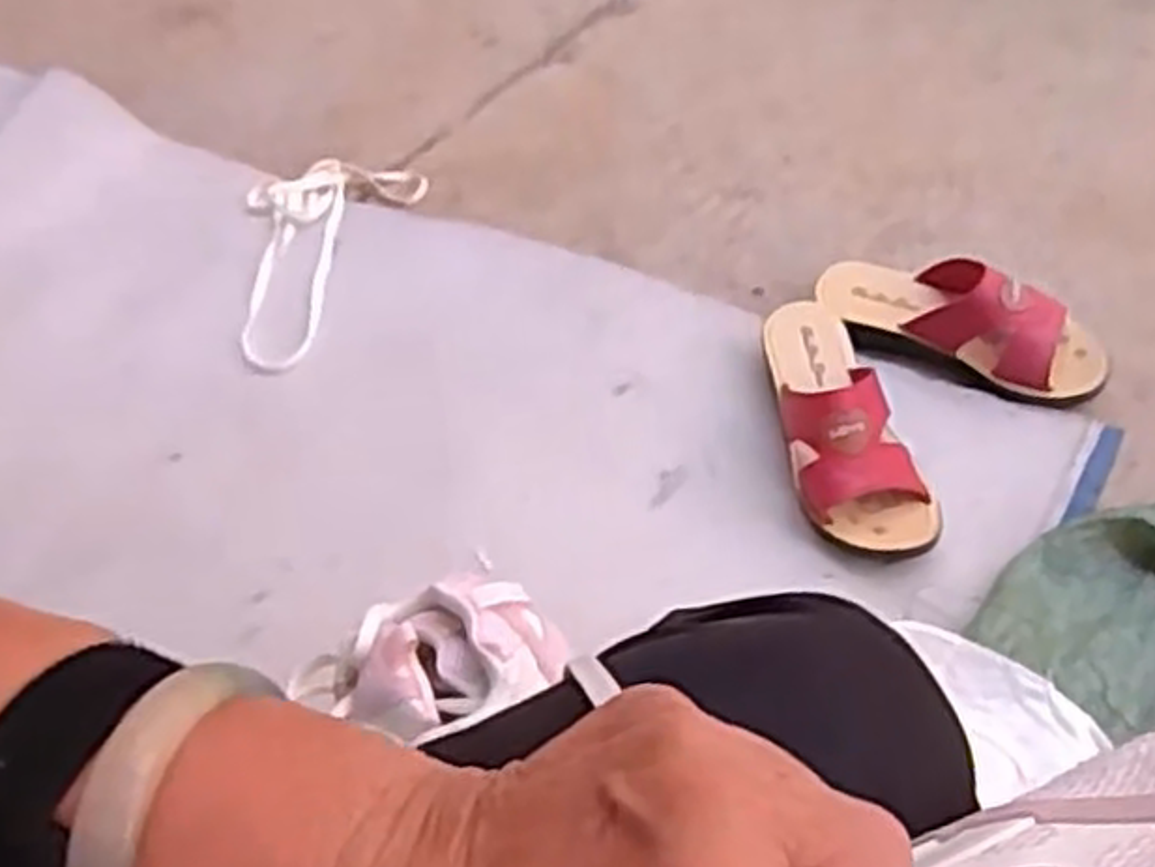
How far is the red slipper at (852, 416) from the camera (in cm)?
94.3
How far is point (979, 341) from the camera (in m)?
0.960
